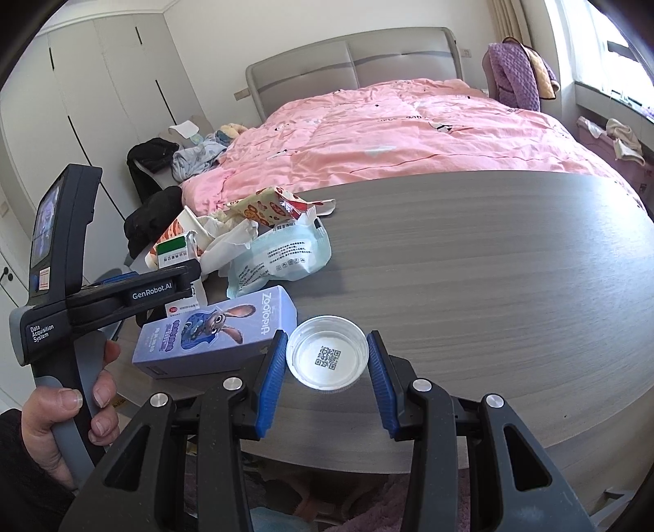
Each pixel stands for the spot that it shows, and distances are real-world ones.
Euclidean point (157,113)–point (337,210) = 2309 millimeters
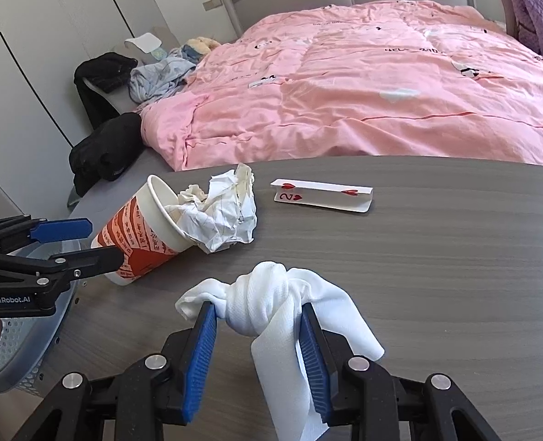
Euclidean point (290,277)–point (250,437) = 100 millimeters
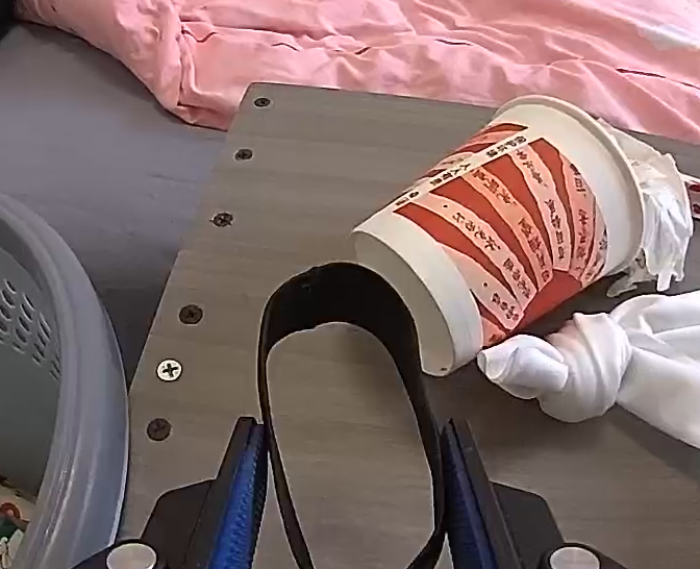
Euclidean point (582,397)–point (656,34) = 520 millimeters
